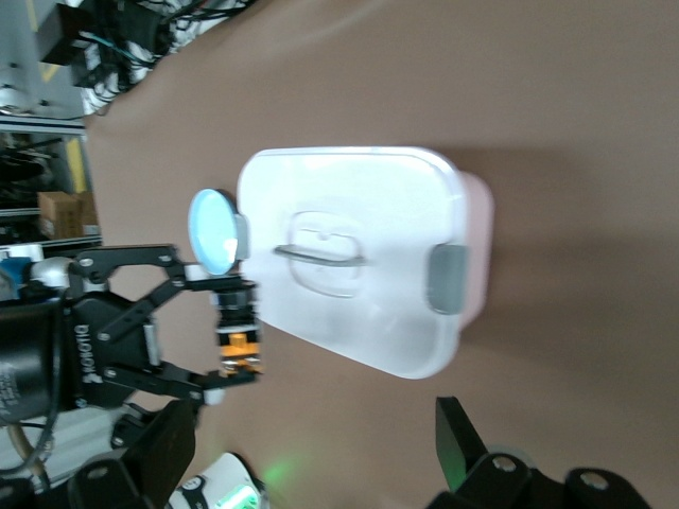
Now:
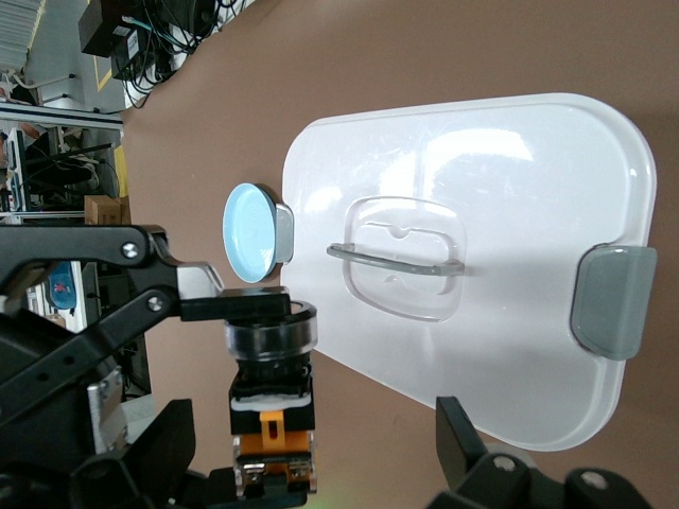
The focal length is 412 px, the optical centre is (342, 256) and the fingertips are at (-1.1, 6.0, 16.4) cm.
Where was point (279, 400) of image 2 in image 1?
[241, 327]
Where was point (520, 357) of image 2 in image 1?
[398, 319]
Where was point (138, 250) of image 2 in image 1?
[168, 259]
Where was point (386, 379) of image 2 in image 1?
[319, 340]
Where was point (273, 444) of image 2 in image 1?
[240, 350]
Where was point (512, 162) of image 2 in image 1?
[388, 191]
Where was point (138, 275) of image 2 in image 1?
[166, 270]
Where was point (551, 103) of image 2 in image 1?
[406, 154]
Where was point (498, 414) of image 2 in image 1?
[386, 356]
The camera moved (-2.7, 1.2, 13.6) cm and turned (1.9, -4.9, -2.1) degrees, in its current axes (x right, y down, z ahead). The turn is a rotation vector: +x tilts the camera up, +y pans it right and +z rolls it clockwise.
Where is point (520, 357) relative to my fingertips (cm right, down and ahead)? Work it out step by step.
Match in image 1: (398, 319)
Lens distortion: small
With the camera's turn undone = (398, 319) rotated by (-1.9, 4.9, 2.1) degrees = (432, 337)
Shift in x = 432 - 520 = -88 px
Pixels from centre = 432 - 342 = 90 px
Depth = (focal length * move right - pixels from centre * move ahead) / shift = (412 * (-2.7) - 90 * 13.6) / (-88) = (-1112.4 - 1224) / (-88) = -2336.4 / (-88) = 26.6 cm
Right of the camera ~ 11.6 cm
Down from the camera ~ 6.6 cm
Offset = (right, down, depth) - fingertips = (11.6, 6.6, 26.6) - (-1.1, 6.0, 16.4) = (12.7, 0.6, 10.2) cm
Between the fingers? no
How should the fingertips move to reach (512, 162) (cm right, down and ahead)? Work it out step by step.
Match in image 1: (388, 191)
Lens distortion: small
With the camera's turn undone = (388, 191) rotated by (-1.9, 4.9, 2.1) degrees = (426, 207)
Shift in x = 426 - 512 = -86 px
Pixels from centre = 426 - 342 = 84 px
Depth = (focal length * move right - pixels from centre * move ahead) / shift = (412 * (-2.7) - 84 * 13.6) / (-86) = (-1112.4 - 1142.4) / (-86) = -2254.8 / (-86) = 26.2 cm
Right of the camera ~ 11.0 cm
Down from the camera ~ -6.0 cm
Offset = (right, down, depth) - fingertips = (11.0, -6.0, 26.2) - (-1.1, 6.0, 16.4) = (12.1, -12.0, 9.8) cm
Between the fingers? no
